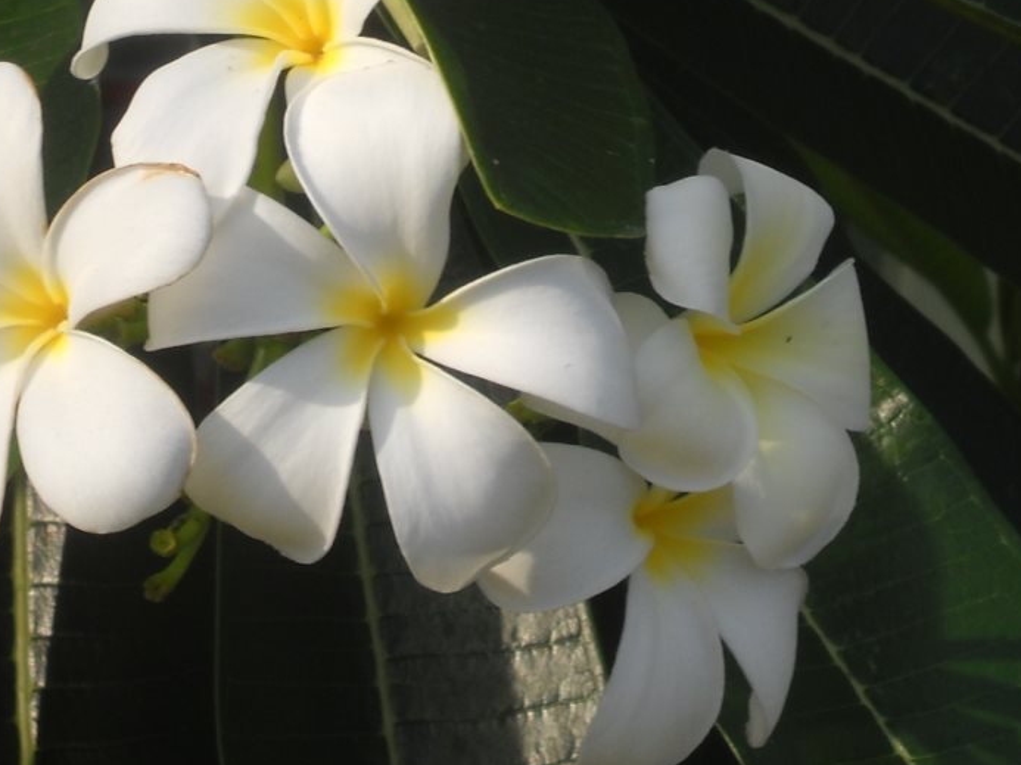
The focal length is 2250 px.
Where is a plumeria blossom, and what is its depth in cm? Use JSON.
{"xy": [385, 345], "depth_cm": 34.4}
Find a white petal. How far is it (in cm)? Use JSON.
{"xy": [382, 165], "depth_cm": 33.4}
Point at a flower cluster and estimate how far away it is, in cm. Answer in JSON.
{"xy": [355, 319], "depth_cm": 34.2}
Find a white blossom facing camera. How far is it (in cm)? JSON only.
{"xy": [8, 329], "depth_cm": 35.2}
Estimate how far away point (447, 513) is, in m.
0.32
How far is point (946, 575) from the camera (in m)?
0.43
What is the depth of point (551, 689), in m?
0.44
